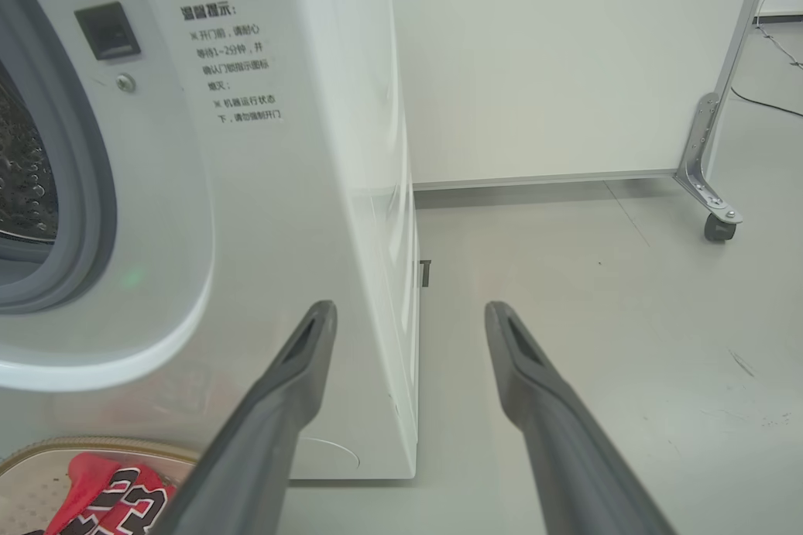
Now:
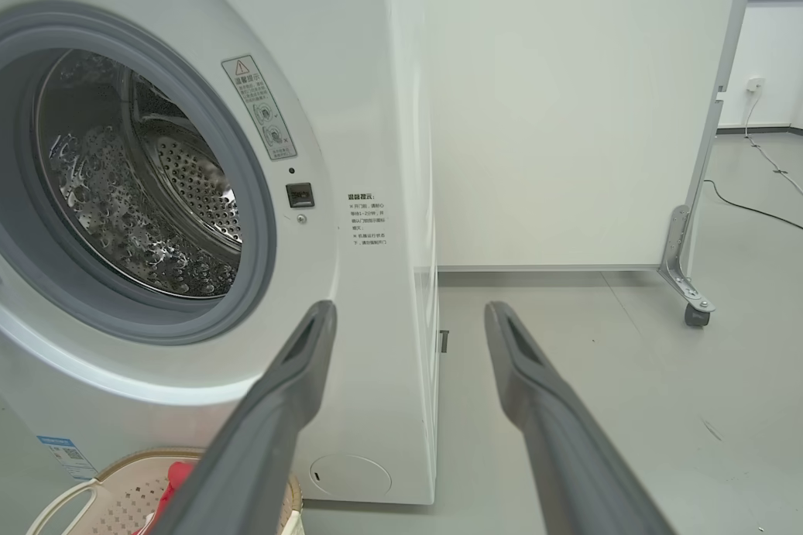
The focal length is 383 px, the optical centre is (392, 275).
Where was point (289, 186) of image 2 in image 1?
[82, 15]
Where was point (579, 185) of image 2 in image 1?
[588, 70]
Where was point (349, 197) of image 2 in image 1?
[186, 15]
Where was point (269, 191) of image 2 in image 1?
[54, 31]
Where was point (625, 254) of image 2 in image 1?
[638, 158]
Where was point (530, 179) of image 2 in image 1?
[527, 64]
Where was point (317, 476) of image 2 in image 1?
hidden
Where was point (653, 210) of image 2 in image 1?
[677, 100]
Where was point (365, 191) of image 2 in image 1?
[214, 3]
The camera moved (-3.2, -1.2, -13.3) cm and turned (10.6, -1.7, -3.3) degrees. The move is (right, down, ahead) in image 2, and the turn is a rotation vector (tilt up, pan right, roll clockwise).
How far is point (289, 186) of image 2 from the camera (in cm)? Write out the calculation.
In image 1: (82, 15)
Lens distortion: too large to triangulate
Estimated depth: about 29.7 cm
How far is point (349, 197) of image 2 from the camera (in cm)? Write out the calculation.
In image 1: (186, 15)
Lens distortion: small
Corrected for the turn = (186, 15) rotated by (-10.6, 1.7, 3.3) degrees = (231, 101)
Shift in x = 231 - 349 = -118 px
Pixels from centre = 231 - 392 = -161 px
Depth = (focal length * move right - pixels from centre * move ahead) / shift = (383 * (-3.2) - (-161) * (-13.3)) / (-118) = (-1225.6 - 2141.3) / (-118) = -3366.9 / (-118) = 28.5 cm
